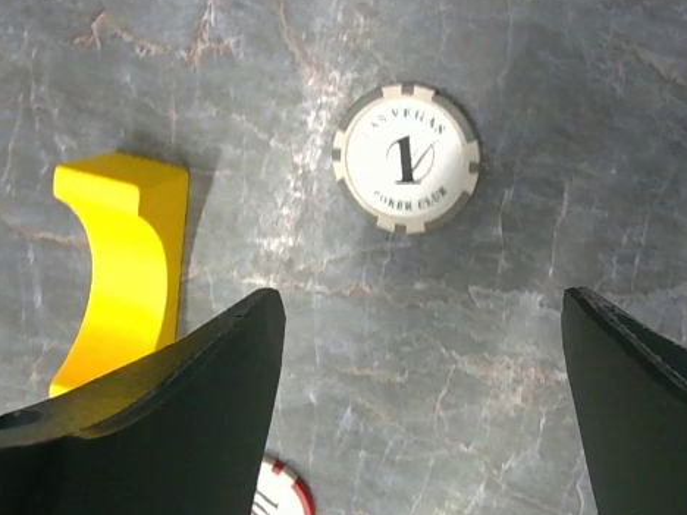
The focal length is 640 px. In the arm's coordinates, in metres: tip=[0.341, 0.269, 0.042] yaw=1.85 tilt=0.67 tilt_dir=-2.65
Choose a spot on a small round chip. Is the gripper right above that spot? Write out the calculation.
Small round chip: pixel (407, 144)
Spot straight below the gripper: (442, 264)
Gap right in the image ~ -0.009 m
Gap up in the image ~ 0.034 m
Image right, in the arm's axes = (cos(yaw), sin(yaw)) = (cos(1.85), sin(1.85)) = (-0.276, 0.961)
Image up, in the arm's axes = (-sin(yaw), cos(yaw)) = (-0.961, -0.276)
Move = gap right * image right + gap up * image up = -0.009 * (-0.276, 0.961) + 0.034 * (-0.961, -0.276) = (-0.030, -0.018) m
New position = tip + move = (0.341, 0.269) + (-0.030, -0.018) = (0.311, 0.251) m
Distance to move = sqrt((-0.030)**2 + (-0.018)**2) = 0.035 m
Lined up (within 0.02 m)? 0.035 >= 0.02, so no
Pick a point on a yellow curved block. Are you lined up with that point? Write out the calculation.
Yellow curved block: pixel (122, 190)
Spot straight below the gripper: (442, 264)
Gap right in the image ~ -0.080 m
Gap up in the image ~ 0.024 m
Image right, in the arm's axes = (cos(yaw), sin(yaw)) = (cos(1.85), sin(1.85)) = (-0.276, 0.961)
Image up, in the arm's axes = (-sin(yaw), cos(yaw)) = (-0.961, -0.276)
Move = gap right * image right + gap up * image up = -0.080 * (-0.276, 0.961) + 0.024 * (-0.961, -0.276) = (-0.001, -0.084) m
New position = tip + move = (0.341, 0.269) + (-0.001, -0.084) = (0.340, 0.185) m
Distance to move = sqrt((-0.001)**2 + (-0.084)**2) = 0.084 m
Lined up (within 0.02 m)? 0.084 >= 0.02, so no
